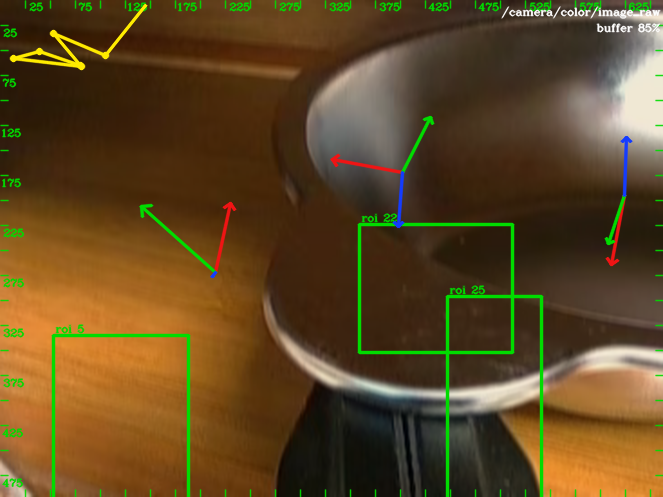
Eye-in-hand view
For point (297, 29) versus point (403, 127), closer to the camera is point (403, 127).
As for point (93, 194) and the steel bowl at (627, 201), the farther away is point (93, 194).
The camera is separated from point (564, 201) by 200 mm.
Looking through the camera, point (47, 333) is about 200 mm away.
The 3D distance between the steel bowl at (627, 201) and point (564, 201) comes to 17 mm.
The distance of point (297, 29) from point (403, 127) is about 125 mm.
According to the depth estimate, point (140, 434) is 167 mm from the camera.
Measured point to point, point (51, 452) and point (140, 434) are 21 mm apart.
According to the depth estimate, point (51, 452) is 165 mm from the camera.
